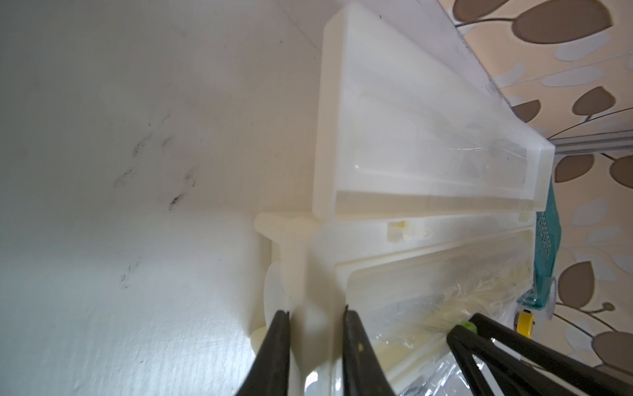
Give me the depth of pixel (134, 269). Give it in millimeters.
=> About 114mm from the camera.
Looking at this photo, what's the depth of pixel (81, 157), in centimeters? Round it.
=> Maybe 10cm.
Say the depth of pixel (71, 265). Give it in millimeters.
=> It's 101mm away.
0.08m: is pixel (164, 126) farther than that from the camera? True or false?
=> true
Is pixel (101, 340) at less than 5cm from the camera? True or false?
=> false
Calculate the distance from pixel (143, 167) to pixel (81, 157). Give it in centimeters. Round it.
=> About 2cm apart.
